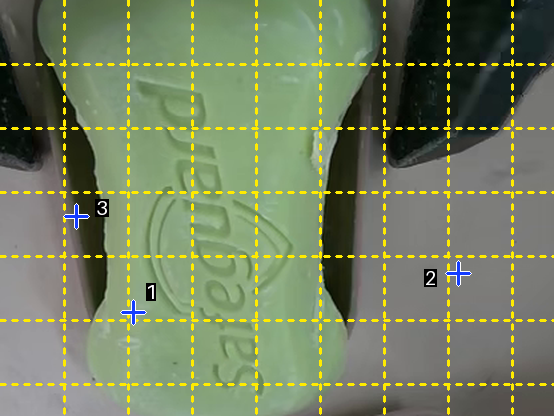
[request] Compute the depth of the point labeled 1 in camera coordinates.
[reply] About 9.1 cm from the camera.
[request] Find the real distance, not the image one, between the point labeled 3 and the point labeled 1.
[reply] Close to 2.5 cm.
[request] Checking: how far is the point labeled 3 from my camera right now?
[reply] About 10.3 cm from the camera.
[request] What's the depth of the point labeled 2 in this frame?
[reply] Somewhere near 11.5 cm.
